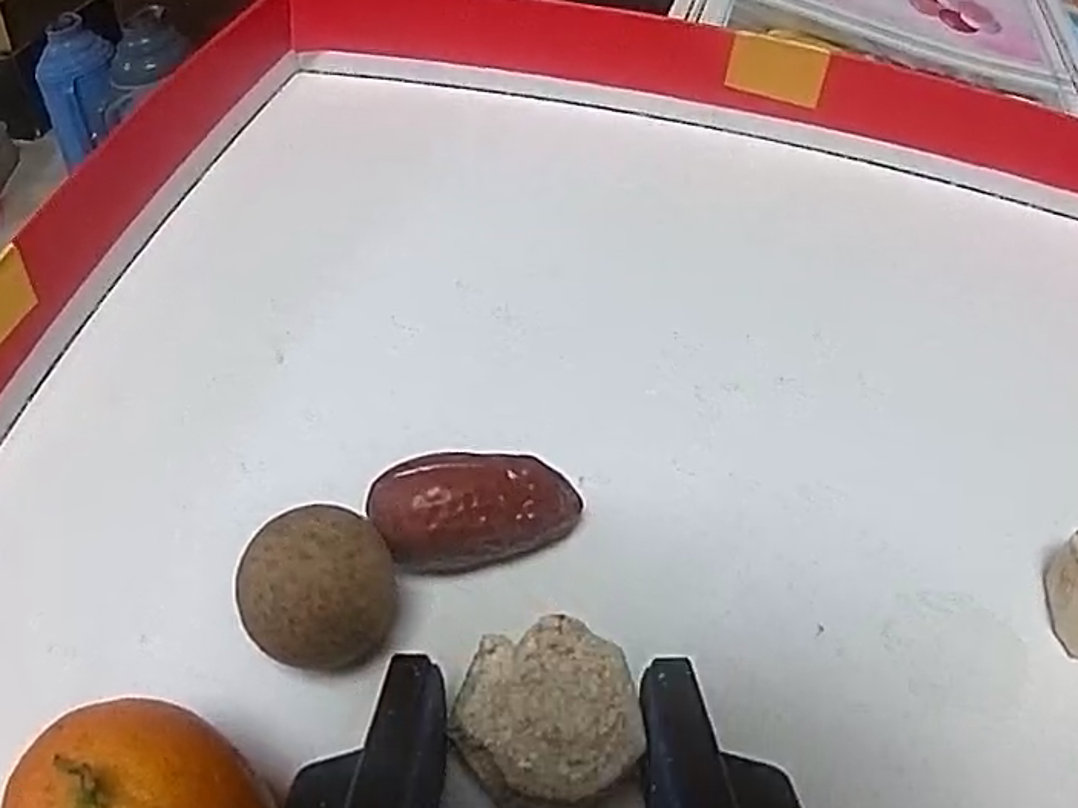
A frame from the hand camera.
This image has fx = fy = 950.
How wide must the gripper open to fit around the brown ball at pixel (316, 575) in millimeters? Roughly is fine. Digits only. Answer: 22
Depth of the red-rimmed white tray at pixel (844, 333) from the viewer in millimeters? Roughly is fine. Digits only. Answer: 184
